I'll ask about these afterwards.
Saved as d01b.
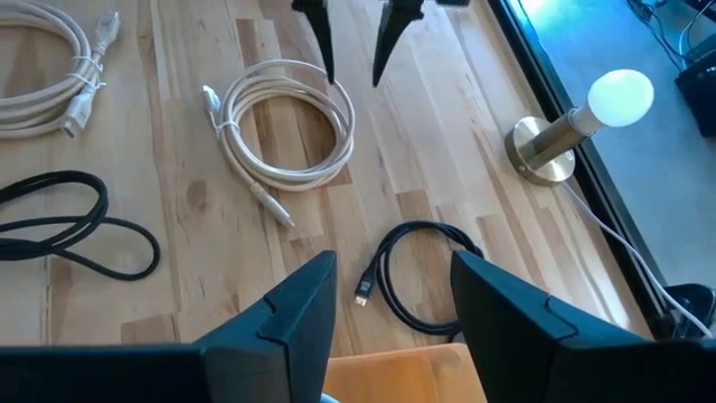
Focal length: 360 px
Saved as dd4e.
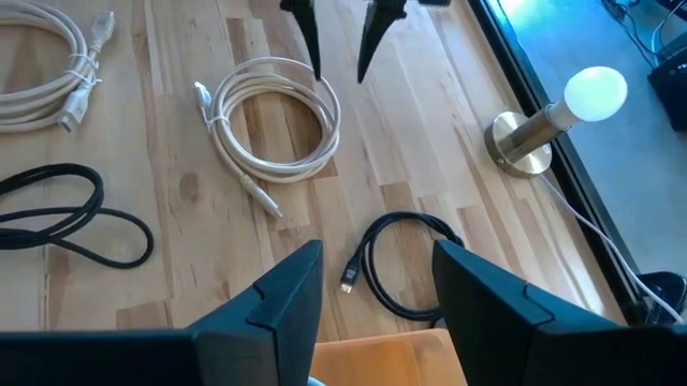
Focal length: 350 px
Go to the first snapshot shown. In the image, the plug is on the left.
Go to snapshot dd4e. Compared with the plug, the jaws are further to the right in the image.
